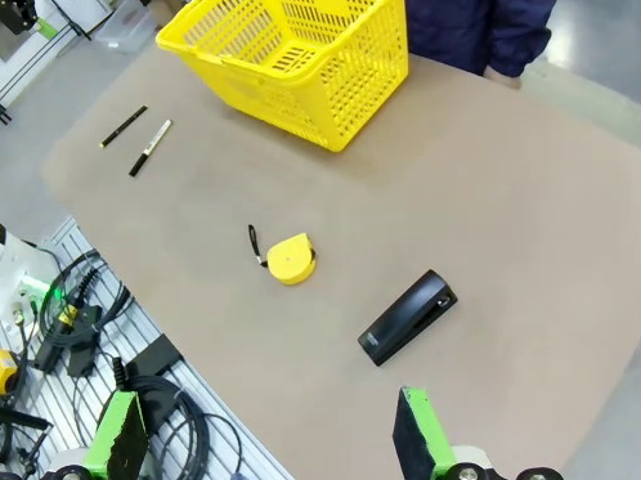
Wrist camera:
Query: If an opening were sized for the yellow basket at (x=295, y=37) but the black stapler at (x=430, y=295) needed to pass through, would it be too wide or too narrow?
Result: Too wide.
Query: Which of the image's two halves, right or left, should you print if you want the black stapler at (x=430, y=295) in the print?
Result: Right.
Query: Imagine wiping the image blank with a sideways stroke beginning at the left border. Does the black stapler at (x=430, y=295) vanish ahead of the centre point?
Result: No.
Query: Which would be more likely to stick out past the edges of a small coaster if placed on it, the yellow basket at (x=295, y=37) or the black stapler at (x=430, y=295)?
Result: The yellow basket.
